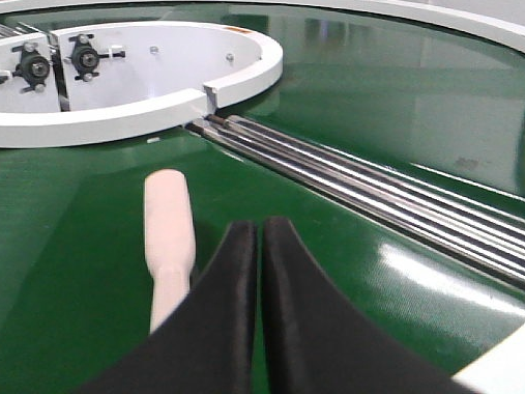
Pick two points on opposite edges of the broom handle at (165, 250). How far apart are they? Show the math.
Actual size ≈ 3.8 cm
Endpoints: (145, 251), (195, 249)
Apparent size = √((195 − 145)² + (251 − 249)²) = 50 px
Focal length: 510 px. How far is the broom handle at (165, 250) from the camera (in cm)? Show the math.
Distance from the camera = focal length × actual size / apparent size = 510 × 3.8 / 50 = 38.8 cm
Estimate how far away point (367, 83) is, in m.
0.898
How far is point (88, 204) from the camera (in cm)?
54.1
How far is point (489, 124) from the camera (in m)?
0.721
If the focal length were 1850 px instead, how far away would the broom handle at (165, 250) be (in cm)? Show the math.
Distance from the camera = focal length × actual size / apparent size = 1850 × 3.8 / 50 = 140.6 cm
